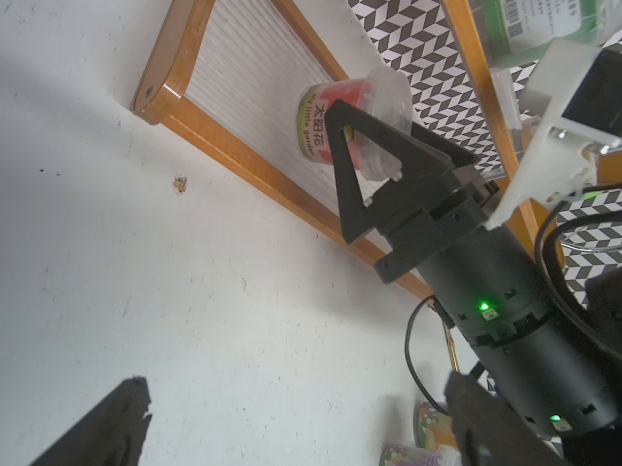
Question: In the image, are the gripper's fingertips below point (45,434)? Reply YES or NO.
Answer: NO

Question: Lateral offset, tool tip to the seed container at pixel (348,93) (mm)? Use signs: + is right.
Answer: 45

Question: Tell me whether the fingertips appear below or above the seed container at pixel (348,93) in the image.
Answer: below

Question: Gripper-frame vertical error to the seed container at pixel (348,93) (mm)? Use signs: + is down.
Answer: -49

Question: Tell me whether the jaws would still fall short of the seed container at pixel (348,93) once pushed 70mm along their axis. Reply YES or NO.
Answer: YES

